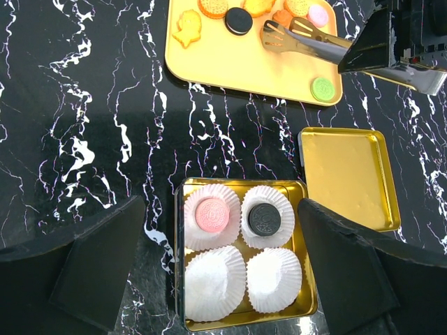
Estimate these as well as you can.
The separation between the fingertips and the tin near (179, 265) measures 7.5 inches.
Moving straight along its axis, the tool tip reaches the level of the pink cookie near (211, 214) after 4.1 inches.
Projected onto the approach axis, the distance from the fingertips to the black cookie near (264, 218) comes to 4.2 inches.
To line up with the pink cookie near (211, 214), the gripper must shift left.
